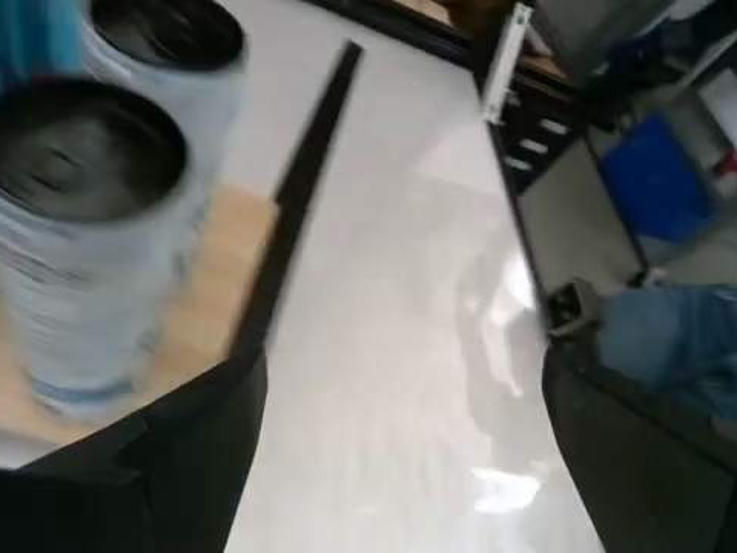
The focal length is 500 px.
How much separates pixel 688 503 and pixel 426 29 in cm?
74.7

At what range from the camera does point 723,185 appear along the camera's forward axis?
82.56 inches

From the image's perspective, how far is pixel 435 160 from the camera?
56.4 cm

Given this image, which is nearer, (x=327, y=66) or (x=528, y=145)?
(x=327, y=66)

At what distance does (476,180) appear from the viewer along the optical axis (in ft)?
1.890

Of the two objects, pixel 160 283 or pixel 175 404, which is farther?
pixel 160 283

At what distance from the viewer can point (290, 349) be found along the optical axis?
13.89 inches

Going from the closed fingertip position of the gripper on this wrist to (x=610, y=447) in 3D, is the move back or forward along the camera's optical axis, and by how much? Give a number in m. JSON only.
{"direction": "back", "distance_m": 0.027}

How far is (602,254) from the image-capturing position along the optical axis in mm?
2139

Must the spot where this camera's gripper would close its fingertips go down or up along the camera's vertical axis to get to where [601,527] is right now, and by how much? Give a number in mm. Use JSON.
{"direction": "down", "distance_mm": 23}

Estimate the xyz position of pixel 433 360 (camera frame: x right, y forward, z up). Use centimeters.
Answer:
(5.3, 40.6, -6.8)

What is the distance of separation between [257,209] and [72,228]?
0.236 metres

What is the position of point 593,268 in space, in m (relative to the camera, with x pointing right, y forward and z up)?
(0.917, 2.047, 0.034)

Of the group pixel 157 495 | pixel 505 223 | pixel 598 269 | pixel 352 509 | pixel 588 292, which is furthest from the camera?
pixel 598 269

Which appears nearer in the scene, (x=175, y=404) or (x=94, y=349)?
(x=175, y=404)

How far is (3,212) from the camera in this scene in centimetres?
11.7

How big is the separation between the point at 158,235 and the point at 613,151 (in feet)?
9.279

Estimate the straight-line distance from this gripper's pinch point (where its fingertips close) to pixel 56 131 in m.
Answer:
0.110

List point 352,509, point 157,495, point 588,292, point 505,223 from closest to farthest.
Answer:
point 157,495 < point 352,509 < point 588,292 < point 505,223

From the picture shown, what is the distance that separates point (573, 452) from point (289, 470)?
0.804 feet

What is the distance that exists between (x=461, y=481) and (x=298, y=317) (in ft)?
0.548

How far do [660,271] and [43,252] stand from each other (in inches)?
89.85

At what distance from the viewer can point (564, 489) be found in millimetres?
392

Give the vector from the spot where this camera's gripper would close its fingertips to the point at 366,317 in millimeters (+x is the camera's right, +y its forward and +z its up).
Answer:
(-9, 289, -12)

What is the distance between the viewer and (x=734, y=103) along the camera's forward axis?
2.221 metres

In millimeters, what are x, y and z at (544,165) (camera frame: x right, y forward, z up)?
(301, 861, 191)

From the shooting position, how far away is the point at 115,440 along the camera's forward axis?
0.063 m
